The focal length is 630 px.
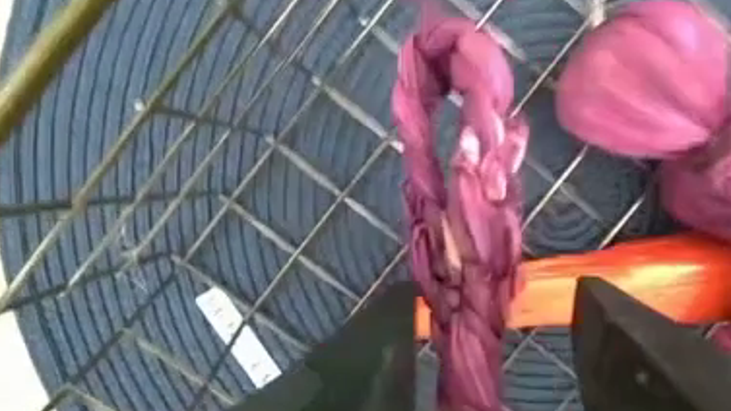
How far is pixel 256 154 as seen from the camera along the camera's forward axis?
219 millimetres

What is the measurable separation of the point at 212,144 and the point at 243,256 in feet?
0.131

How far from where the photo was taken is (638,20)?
16.9cm

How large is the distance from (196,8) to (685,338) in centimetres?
18.6

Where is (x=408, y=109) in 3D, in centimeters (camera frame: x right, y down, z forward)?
(0.8, -1.6, 10.7)

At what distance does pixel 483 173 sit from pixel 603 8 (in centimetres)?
14.8

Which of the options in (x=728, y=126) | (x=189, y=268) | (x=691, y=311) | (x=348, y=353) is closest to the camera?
(x=348, y=353)

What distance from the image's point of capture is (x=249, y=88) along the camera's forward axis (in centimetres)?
21.6

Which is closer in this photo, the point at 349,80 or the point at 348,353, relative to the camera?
the point at 348,353

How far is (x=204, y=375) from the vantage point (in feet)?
0.753

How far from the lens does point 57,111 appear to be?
0.217 m

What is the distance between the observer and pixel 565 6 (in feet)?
0.701

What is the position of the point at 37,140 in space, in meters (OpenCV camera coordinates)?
(-0.107, -0.022, 0.219)

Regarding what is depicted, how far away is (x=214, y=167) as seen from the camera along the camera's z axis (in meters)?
0.220

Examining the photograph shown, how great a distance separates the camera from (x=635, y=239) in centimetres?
22.4

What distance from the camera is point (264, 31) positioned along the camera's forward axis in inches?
8.40

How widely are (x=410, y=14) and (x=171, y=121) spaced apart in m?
0.088

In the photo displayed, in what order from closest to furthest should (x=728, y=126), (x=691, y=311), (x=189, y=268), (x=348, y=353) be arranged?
(x=348, y=353)
(x=728, y=126)
(x=691, y=311)
(x=189, y=268)

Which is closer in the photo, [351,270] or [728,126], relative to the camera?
[728,126]

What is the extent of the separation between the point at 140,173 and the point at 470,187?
15.3 centimetres

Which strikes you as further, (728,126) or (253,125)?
(253,125)

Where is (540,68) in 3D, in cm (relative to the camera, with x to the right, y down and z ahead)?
(6.2, -4.8, 21.6)
